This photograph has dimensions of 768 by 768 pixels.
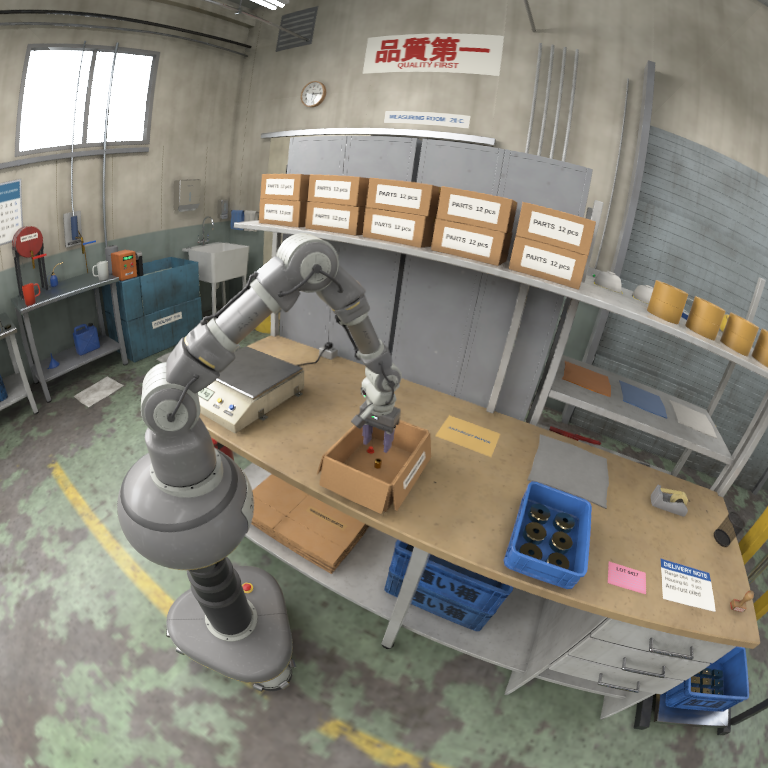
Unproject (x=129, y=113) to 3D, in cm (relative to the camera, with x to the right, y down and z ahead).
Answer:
(-250.7, -266.4, 235.7)

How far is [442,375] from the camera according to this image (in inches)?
58.23

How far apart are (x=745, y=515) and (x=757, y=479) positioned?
0.53 meters

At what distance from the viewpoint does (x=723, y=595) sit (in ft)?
2.08

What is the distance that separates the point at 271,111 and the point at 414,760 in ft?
16.93

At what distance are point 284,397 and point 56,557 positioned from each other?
1577 mm

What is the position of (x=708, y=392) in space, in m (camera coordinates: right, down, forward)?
(2.740, 0.072, 2.301)

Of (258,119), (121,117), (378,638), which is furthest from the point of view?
(258,119)

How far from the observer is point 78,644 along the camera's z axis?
92.3cm

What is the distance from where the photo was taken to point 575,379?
4.581ft

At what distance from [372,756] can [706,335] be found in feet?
5.79

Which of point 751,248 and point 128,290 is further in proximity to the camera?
point 128,290

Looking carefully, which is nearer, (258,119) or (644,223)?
(644,223)

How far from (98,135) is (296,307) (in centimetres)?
305.9

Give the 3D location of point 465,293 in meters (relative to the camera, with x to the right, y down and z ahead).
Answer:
(0.296, -0.328, 1.301)

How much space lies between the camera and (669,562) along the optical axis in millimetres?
771

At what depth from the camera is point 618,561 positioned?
791mm

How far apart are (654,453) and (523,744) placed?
273.1 cm

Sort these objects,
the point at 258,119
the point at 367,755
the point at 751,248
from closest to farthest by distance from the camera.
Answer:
the point at 367,755 < the point at 751,248 < the point at 258,119

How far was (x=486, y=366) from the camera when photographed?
1.38 metres

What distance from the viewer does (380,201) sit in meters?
1.07

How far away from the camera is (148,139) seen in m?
2.63

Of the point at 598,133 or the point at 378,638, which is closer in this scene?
the point at 378,638
